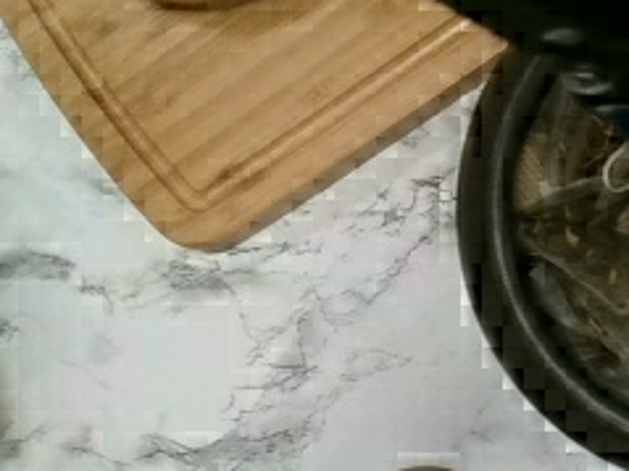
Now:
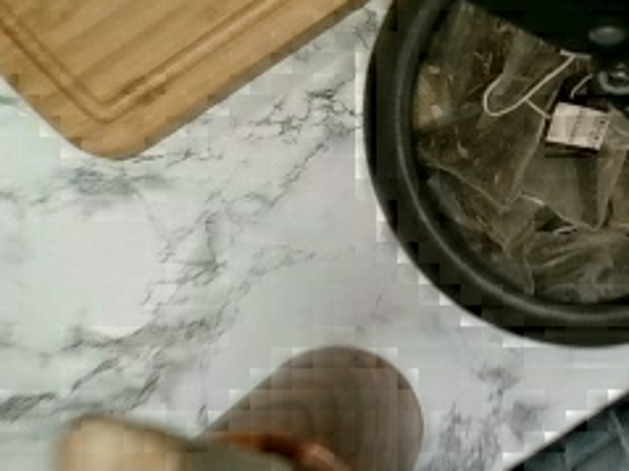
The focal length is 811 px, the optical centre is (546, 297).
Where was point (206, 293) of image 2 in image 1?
[293, 400]
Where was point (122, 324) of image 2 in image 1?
[202, 433]
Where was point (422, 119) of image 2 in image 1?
[526, 198]
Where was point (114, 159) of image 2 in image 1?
[208, 251]
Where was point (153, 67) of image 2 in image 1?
[254, 151]
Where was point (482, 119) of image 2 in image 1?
[602, 197]
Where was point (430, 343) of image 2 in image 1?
[537, 468]
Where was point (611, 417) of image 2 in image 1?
out of view
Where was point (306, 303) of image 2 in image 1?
[399, 416]
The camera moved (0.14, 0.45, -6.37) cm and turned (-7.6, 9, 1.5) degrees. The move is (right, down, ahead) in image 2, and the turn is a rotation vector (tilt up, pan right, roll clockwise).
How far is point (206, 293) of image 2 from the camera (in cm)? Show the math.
In image 1: (293, 400)
Lens distortion: small
Without the rotation = (293, 400) rotated by (7.6, -9, -1.5) degrees = (149, 303)
Shift in x = 149 - 206 = -57 px
Pixels from centre = 149 - 546 = -397 px
Depth = (focal length * move right - pixels from centre * move ahead) / shift = (811 * 0.14 - (-397) * (-6.37)) / (-57) = (113.54 - 2528.89) / (-57) = -2415.35 / (-57) = 42.4 cm
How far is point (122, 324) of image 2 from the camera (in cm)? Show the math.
In image 1: (202, 433)
Lens distortion: small
Without the rotation = (202, 433) rotated by (7.6, -9, -1.5) degrees = (49, 342)
Shift in x = 49 - 122 = -73 px
Pixels from centre = 49 - 546 = -497 px
Depth = (focal length * move right - pixels from centre * move ahead) / shift = (811 * 0.14 - (-497) * (-6.37)) / (-73) = (113.54 - 3165.89) / (-73) = -3052.35 / (-73) = 41.8 cm
